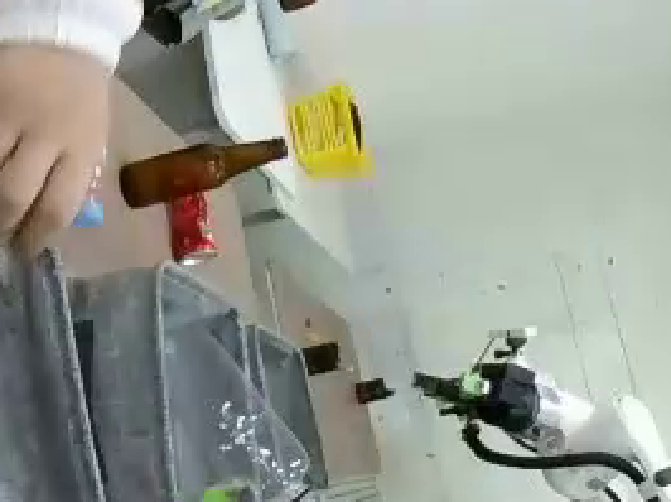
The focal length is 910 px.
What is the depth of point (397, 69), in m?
3.284
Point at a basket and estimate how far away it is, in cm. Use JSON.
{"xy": [329, 140], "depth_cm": 278.0}
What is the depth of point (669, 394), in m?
3.436
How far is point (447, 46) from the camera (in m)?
3.198
